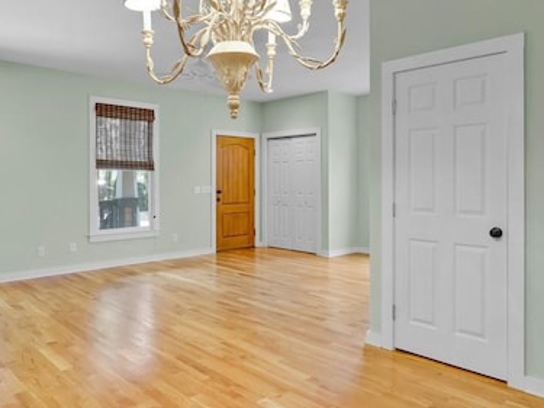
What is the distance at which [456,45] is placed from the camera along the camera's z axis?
2.99 metres

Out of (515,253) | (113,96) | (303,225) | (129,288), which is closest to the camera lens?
(515,253)

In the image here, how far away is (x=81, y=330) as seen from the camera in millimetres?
3726

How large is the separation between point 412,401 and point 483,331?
71 centimetres

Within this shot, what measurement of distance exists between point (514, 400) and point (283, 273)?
357cm

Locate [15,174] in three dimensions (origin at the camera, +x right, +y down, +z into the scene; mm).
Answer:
(-3244, -368, 5415)

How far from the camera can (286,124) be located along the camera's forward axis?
25.8 ft

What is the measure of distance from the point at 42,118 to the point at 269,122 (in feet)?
12.8

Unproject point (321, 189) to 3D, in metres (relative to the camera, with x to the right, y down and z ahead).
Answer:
(0.80, -0.25, 7.42)

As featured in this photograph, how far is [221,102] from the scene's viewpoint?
7.55 meters

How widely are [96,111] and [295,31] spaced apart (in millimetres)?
3276

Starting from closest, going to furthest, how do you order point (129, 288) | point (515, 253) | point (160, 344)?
point (515, 253)
point (160, 344)
point (129, 288)

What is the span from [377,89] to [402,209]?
928mm

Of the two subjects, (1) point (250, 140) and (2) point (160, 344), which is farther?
(1) point (250, 140)

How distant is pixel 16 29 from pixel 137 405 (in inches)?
146

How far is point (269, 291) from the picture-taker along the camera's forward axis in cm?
511

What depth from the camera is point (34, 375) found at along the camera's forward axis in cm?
287

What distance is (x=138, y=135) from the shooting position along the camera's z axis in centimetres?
660

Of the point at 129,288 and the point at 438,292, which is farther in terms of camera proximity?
the point at 129,288

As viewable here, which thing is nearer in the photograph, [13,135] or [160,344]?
[160,344]

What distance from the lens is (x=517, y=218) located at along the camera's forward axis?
9.15ft

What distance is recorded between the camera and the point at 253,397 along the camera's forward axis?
2.66 meters

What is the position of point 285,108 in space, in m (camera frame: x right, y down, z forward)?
(0.22, -1.72, 7.87)
